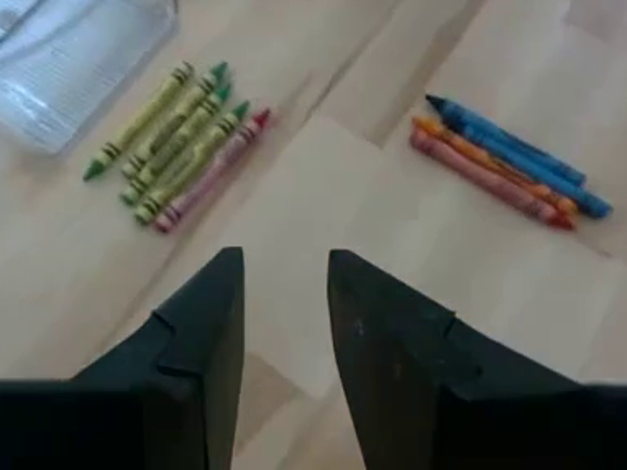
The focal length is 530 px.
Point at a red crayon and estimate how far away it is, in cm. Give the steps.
Pixel: (425, 142)
Endpoints: (412, 135), (572, 229)
Size in pixels = √((572 - 412)² + (229 - 135)²) = 186 px
Actual size ≈ 9.1 cm
Distance = focal length × actual size / size in pixels = 530 × 9.1 / 186 = 25.9 cm
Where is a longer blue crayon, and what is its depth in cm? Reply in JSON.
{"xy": [458, 117], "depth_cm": 29.0}
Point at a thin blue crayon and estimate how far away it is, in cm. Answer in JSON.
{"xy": [593, 206], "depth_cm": 26.4}
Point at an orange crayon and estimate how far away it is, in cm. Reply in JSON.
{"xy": [470, 150], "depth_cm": 28.2}
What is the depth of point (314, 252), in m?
0.272
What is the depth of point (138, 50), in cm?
33.3
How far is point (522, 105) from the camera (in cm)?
29.7
